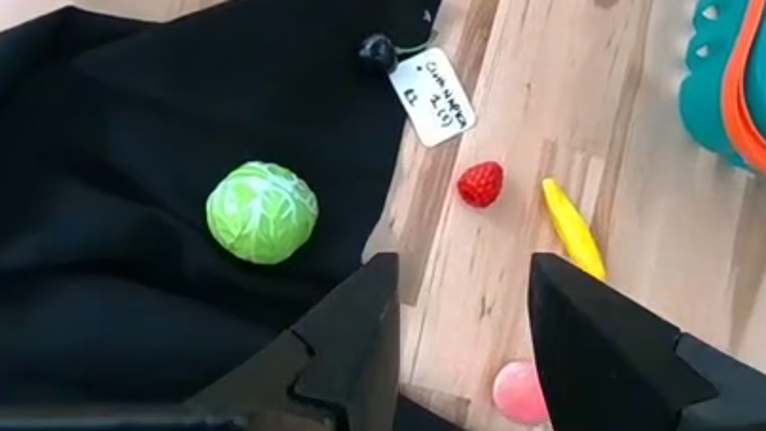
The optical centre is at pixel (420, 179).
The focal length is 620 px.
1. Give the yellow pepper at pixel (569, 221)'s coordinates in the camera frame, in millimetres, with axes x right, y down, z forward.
[85, 24, 347]
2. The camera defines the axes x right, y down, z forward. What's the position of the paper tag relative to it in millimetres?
[9, -46, 351]
